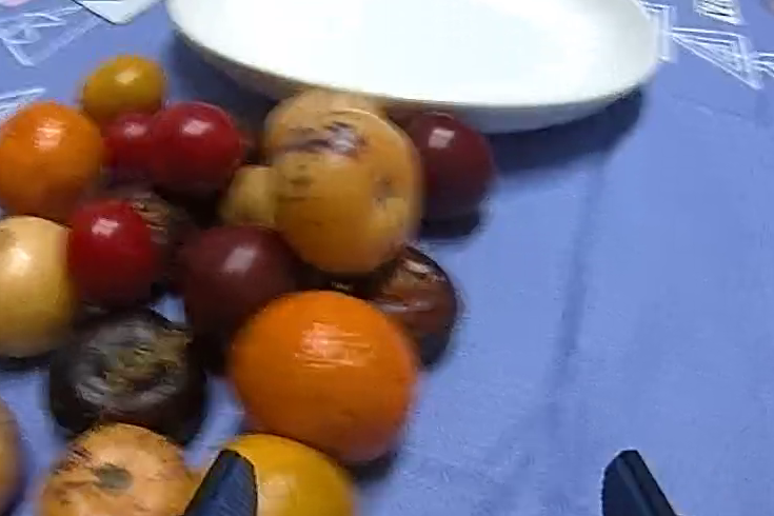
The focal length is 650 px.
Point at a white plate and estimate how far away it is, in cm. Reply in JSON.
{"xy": [498, 28], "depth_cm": 34.7}
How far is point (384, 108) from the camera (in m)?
0.23
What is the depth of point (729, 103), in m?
0.34
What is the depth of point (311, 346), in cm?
14.5
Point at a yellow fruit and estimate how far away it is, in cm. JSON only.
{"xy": [305, 499], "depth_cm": 12.8}
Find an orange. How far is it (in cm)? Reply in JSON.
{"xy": [322, 371], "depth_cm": 14.4}
